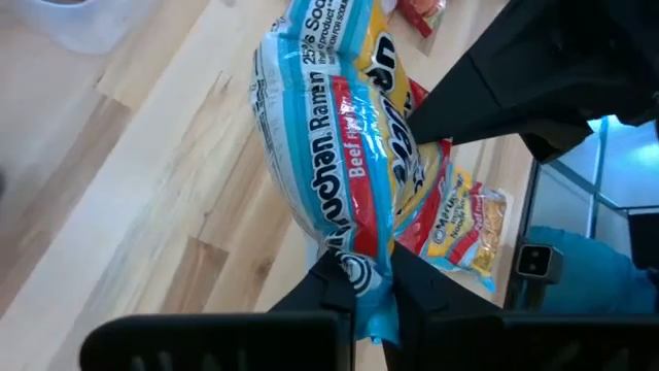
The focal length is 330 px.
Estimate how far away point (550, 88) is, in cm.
12.0
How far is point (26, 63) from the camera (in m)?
0.276
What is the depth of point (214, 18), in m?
0.350
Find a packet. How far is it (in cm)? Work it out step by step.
Location: (460, 248)
Endpoints: (458, 269), (483, 184)
Apparent size = √((483 − 458)² + (269 − 184)²) = 89 px
Real size ≈ 11.5 cm
Depth = focal length × real size / apparent size = 330 × 11.5 / 89 = 42.6 cm
